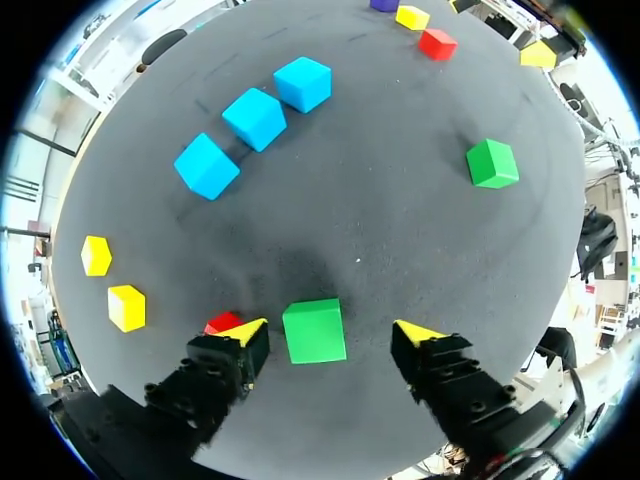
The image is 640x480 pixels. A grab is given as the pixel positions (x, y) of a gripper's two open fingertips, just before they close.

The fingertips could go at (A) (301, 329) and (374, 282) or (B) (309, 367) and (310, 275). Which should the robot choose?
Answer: B

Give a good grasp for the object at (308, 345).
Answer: [[275, 325], [359, 321]]

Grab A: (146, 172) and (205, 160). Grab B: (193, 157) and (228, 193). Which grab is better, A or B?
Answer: B

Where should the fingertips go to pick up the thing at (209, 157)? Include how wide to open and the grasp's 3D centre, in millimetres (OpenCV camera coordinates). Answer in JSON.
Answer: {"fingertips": [[174, 182], [257, 175]], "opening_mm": 74, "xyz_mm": [-84, -47, 126]}

